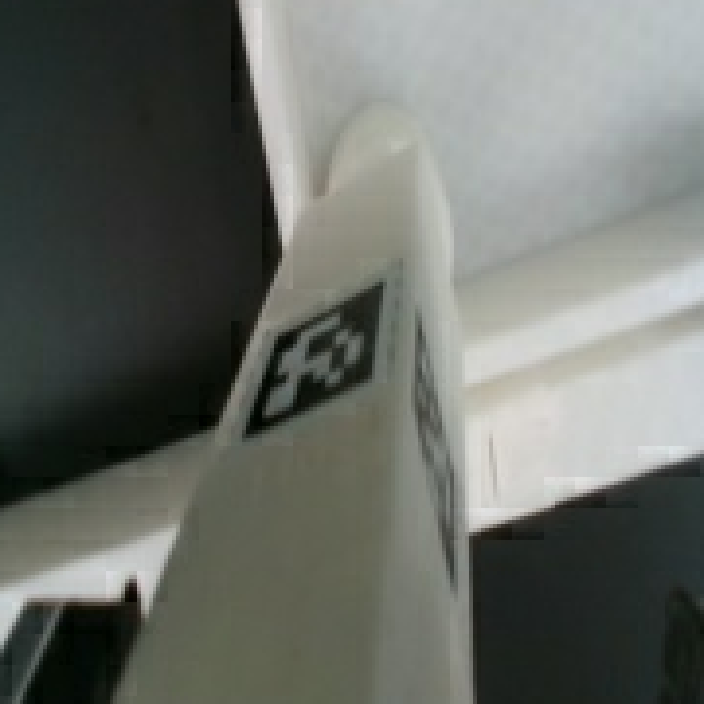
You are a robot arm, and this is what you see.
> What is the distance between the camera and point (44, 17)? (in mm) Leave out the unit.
170
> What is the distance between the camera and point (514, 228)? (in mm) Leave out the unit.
178
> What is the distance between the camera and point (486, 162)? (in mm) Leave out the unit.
174
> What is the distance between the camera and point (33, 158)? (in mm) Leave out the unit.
180
